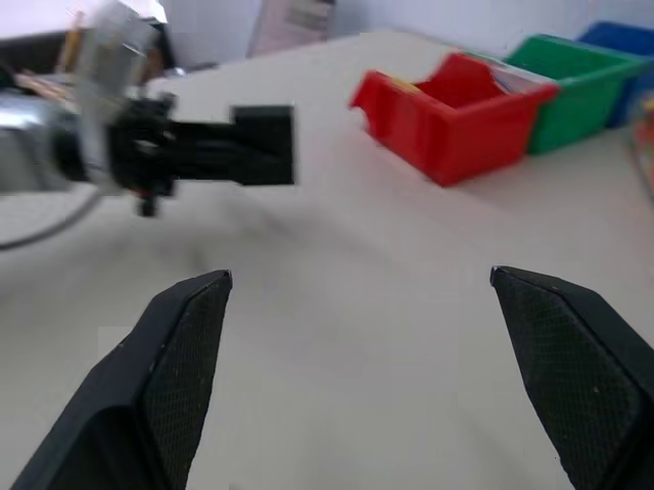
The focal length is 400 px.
Seen from the camera, pixel <413, 405> lies at a depth of 20.5 cm.
Seen from the camera, pixel <224, 281> lies at a depth of 9.7 cm.
Seen from the camera, pixel <640, 289> lies at a depth of 26.2 cm.
Seen from the camera, pixel <398, 86> lies at a depth of 37.6 cm.
